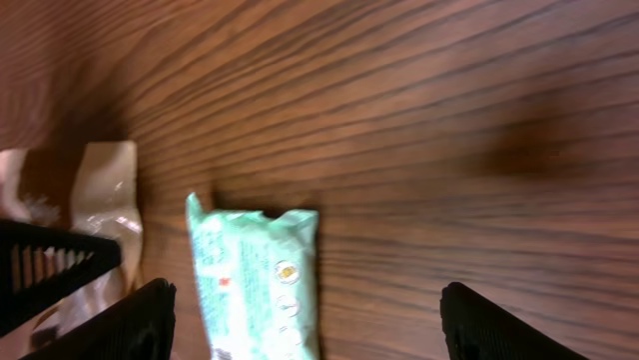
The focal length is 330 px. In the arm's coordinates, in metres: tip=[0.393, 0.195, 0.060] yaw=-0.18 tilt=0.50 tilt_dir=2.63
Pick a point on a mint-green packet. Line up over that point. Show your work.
Mint-green packet: at (254, 249)
Spot straight below the gripper: (382, 219)
Error right in the image: about -0.057 m
Error up in the image: about -0.018 m
Image right, in the arm's axes = (cos(yaw), sin(yaw)) = (cos(-0.18), sin(-0.18)) = (0.984, -0.179)
Image up, in the arm's axes = (-sin(yaw), cos(yaw)) = (0.179, 0.984)
Move = error right * image right + error up * image up = -0.057 * (0.984, -0.179) + (-0.018) * (0.179, 0.984) = (-0.059, -0.008) m
Goal = tip + move = (0.393, 0.195) + (-0.059, -0.008) = (0.334, 0.187) m
Distance to move = sqrt((-0.059)^2 + (-0.008)^2) = 0.060 m
Lined up before the move (within 0.02 m)? 0.060 >= 0.02, so no
